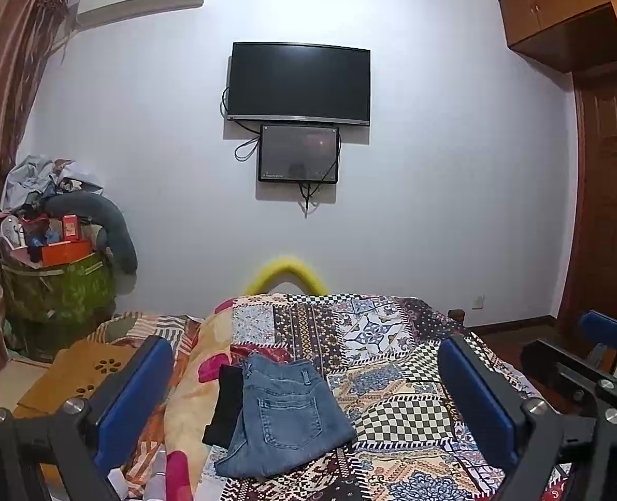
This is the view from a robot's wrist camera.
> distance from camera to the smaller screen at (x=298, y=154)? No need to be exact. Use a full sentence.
Relative to the camera, the smaller screen at (x=298, y=154) sits at a depth of 151 centimeters.
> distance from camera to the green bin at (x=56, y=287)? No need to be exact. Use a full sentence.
Relative to the camera, the green bin at (x=56, y=287) sits at a depth of 113 centimeters.
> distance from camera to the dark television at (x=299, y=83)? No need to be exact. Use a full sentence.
Relative to the camera, the dark television at (x=299, y=83) sits at a depth of 144 centimeters.
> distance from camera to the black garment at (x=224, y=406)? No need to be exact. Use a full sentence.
Relative to the camera, the black garment at (x=224, y=406) sits at a depth of 59 centimeters.
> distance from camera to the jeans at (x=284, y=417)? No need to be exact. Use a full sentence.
Relative to the camera, the jeans at (x=284, y=417) sits at a depth of 55 centimeters.
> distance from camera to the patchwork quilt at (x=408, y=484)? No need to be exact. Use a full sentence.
Relative to the camera, the patchwork quilt at (x=408, y=484) sits at a depth of 33 centimeters.
